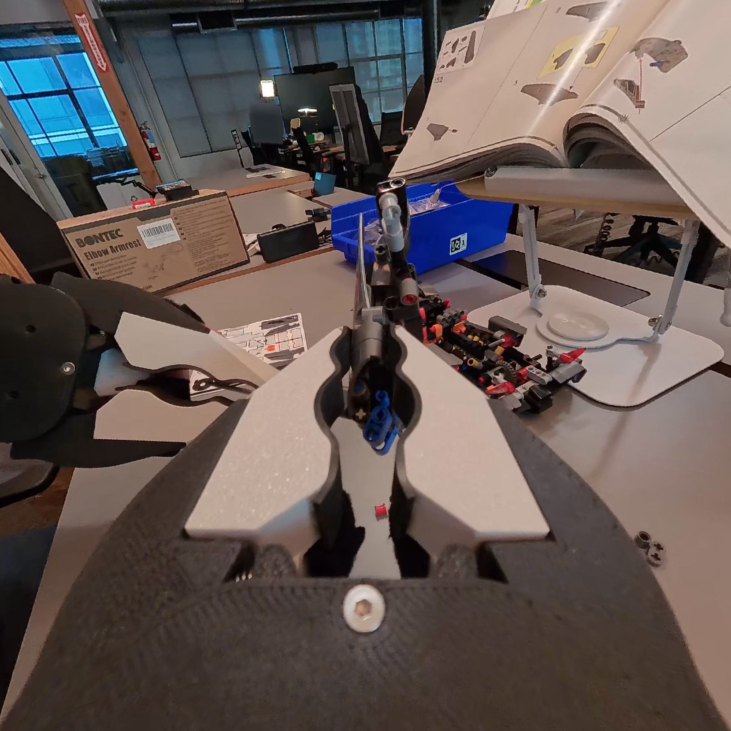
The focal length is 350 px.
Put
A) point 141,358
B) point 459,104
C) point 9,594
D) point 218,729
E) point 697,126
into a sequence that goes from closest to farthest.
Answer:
1. point 218,729
2. point 141,358
3. point 697,126
4. point 9,594
5. point 459,104

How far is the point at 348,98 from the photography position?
150.1cm

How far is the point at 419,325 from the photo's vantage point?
16.0cm

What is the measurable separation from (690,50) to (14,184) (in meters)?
1.58

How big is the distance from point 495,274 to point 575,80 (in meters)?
0.31

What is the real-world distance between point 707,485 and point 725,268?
7.773ft

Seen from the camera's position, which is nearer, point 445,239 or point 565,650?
point 565,650

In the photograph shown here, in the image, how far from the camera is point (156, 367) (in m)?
0.18

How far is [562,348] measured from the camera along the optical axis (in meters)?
0.39

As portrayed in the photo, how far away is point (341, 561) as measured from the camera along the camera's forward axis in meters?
0.24

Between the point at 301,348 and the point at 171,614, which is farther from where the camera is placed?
the point at 301,348

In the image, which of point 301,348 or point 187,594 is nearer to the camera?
point 187,594

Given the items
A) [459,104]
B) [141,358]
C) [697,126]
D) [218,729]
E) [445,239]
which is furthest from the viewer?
[445,239]

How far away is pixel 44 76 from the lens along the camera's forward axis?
189.64 inches

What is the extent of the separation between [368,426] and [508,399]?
0.20m

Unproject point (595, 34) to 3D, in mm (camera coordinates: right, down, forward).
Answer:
(196, -282, 298)

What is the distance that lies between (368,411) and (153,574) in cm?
9.4

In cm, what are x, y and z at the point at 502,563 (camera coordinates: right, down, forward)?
(2.3, 3.3, 5.9)

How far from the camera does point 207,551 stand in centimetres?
6.0

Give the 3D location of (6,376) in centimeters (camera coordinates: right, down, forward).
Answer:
(-16.0, 0.5, 16.0)

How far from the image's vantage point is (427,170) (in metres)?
0.41

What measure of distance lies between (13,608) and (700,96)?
0.64 meters

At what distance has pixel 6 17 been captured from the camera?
4080mm
